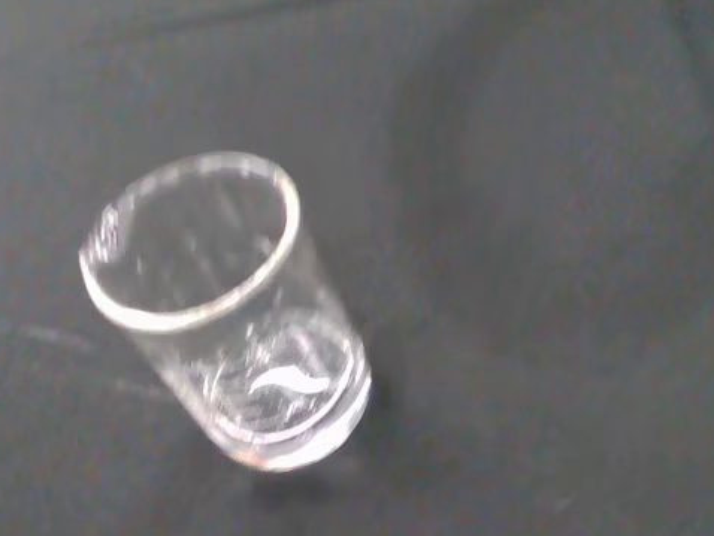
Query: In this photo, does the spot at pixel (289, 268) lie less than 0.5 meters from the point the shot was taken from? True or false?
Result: True
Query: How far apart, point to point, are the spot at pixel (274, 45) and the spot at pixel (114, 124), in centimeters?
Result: 9.3 centimeters
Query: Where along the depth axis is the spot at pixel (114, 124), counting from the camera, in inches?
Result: 18.9 inches
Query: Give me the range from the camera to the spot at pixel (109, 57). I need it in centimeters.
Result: 52.2 centimeters
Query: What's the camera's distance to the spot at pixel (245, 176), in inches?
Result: 11.5 inches
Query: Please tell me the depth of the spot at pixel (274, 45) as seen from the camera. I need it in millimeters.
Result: 490 millimeters
